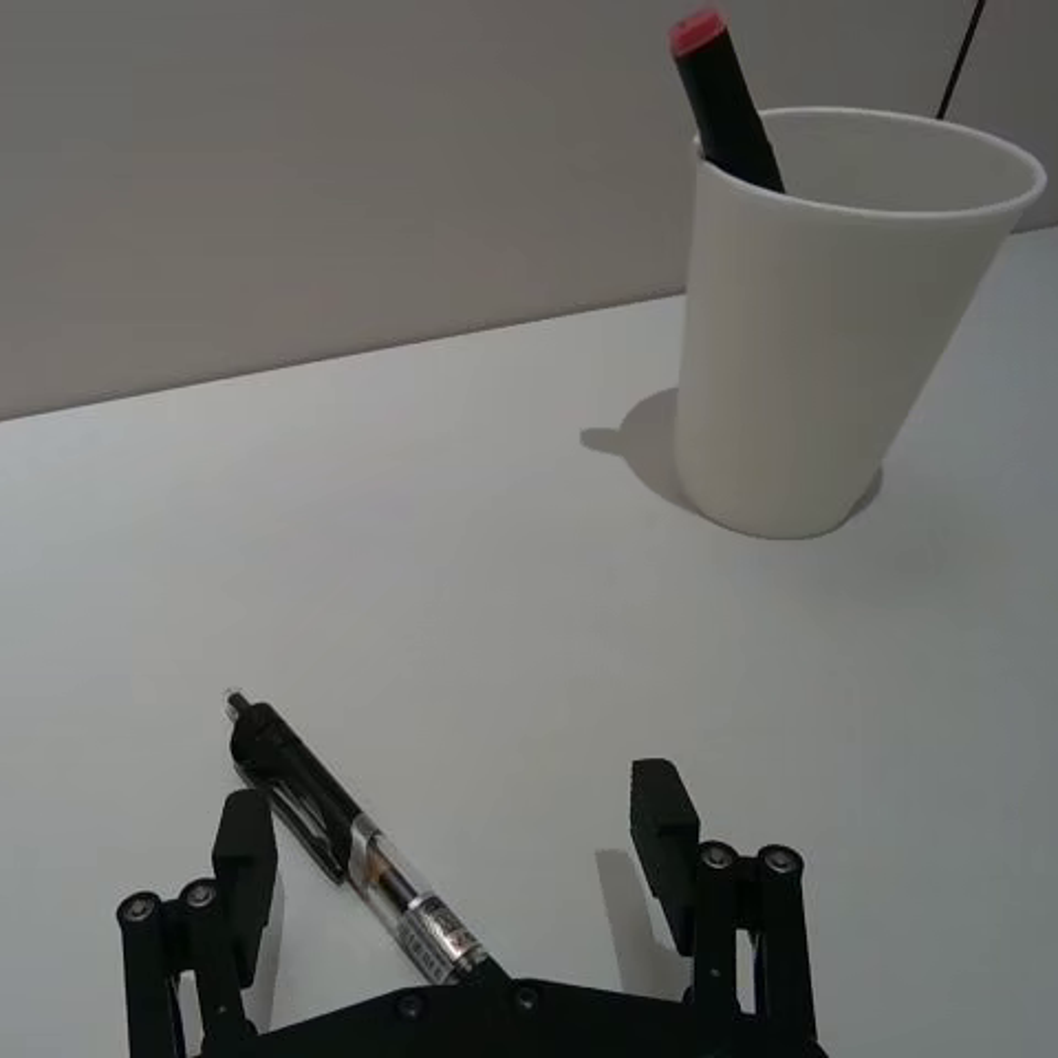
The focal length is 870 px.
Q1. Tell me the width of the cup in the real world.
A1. 7.6 cm.

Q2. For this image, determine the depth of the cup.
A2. 22.8 cm.

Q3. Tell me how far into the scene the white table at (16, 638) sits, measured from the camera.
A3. 25.9 cm.

